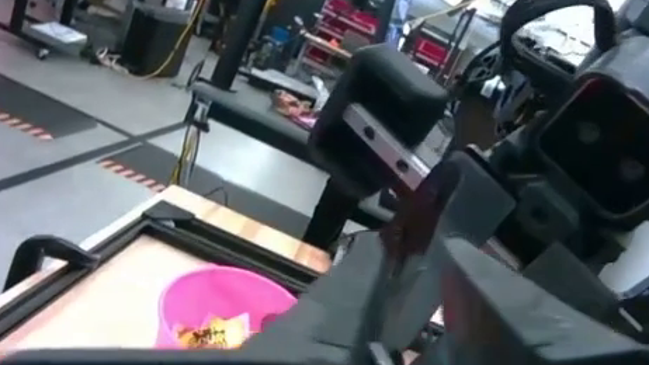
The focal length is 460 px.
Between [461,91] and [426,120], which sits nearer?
[426,120]

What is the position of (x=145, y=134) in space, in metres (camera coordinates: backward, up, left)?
(-3.183, 0.329, 1.193)

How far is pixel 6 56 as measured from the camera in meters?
3.44

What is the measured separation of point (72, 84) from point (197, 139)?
2858 millimetres

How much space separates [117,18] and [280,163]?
98.09 inches

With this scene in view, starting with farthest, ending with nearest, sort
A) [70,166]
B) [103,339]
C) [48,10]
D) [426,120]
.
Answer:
[48,10] → [70,166] → [103,339] → [426,120]

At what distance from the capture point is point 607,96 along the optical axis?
140 mm

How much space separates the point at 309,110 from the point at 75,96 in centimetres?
278.0

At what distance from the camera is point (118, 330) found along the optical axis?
51.8 cm

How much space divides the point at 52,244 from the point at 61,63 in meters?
3.82

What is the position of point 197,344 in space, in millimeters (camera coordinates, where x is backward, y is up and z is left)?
(-456, -157, 121)

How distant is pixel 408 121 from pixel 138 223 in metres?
0.59

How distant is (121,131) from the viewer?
3.08m

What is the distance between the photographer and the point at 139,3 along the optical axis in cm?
433.6

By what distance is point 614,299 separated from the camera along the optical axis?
0.14 metres

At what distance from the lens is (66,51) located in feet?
12.98

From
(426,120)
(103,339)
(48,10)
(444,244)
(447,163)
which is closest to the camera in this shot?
(444,244)

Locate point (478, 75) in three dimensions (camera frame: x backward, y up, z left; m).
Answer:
(-0.494, 0.121, -0.173)

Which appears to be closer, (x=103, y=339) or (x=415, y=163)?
(x=415, y=163)

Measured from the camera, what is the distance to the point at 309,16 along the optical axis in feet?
14.26

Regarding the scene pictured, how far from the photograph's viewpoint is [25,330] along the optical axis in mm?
477

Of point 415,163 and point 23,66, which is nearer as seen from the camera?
point 415,163

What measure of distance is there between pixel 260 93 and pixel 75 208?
4.576ft
